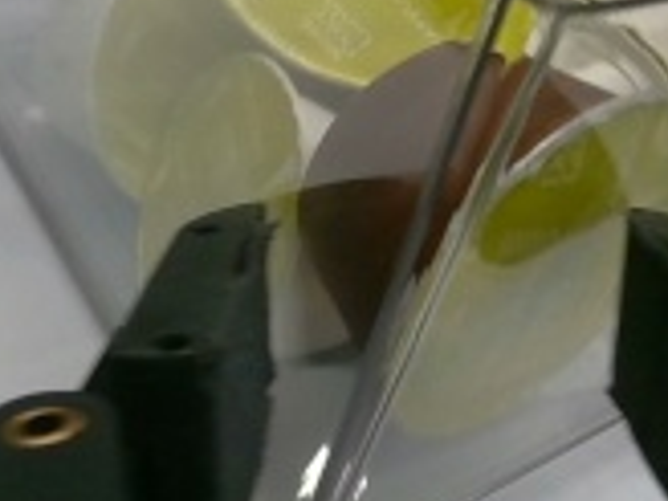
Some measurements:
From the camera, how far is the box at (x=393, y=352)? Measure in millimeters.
It's roughly 87 mm from the lens.
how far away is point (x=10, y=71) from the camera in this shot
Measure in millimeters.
I'd estimate 188 mm.
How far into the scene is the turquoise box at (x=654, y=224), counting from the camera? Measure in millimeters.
I don't see a turquoise box.
